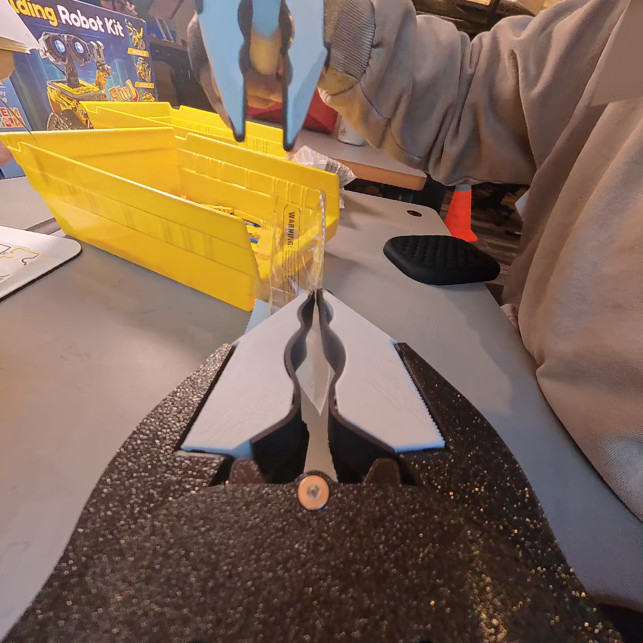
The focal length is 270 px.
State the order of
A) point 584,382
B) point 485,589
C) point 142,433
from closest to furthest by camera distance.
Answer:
point 485,589, point 142,433, point 584,382

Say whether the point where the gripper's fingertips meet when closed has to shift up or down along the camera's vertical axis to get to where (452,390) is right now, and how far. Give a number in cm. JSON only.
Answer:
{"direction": "down", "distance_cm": 3.5}

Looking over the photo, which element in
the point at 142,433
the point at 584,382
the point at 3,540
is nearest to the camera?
the point at 142,433

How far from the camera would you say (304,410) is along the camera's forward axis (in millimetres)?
206

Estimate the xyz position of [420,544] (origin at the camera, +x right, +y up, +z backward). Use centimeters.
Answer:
(1.7, -3.8, -4.5)

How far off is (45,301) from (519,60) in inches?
20.89

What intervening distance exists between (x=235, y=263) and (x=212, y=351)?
0.08 m

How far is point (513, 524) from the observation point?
0.05 meters

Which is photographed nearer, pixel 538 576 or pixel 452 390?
pixel 538 576

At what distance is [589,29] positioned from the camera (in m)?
0.25

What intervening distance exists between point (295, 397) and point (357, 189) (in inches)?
28.84

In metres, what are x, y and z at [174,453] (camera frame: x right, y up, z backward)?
(-0.034, -0.031, -0.062)

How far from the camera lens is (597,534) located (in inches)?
6.85

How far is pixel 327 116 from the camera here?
2.955 feet

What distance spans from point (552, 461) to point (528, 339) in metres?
0.14

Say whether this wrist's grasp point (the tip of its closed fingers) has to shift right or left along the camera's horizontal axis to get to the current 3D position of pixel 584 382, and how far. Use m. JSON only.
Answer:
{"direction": "right", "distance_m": 0.211}

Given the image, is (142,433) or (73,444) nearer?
(142,433)

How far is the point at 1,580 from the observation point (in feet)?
0.39

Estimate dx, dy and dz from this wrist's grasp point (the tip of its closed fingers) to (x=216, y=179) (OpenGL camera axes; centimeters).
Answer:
(-16.7, 21.1, -27.5)

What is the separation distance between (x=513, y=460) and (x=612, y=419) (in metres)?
0.21

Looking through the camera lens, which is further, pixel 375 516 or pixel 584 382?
pixel 584 382

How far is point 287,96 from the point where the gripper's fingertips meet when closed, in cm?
12.1

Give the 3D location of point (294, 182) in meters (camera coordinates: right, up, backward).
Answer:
(-0.039, 0.201, -0.389)

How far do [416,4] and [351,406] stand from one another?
740.1 centimetres

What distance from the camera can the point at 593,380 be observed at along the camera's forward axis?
0.690ft

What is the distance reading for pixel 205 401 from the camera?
75 millimetres

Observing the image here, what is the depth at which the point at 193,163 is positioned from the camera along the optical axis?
0.42 metres
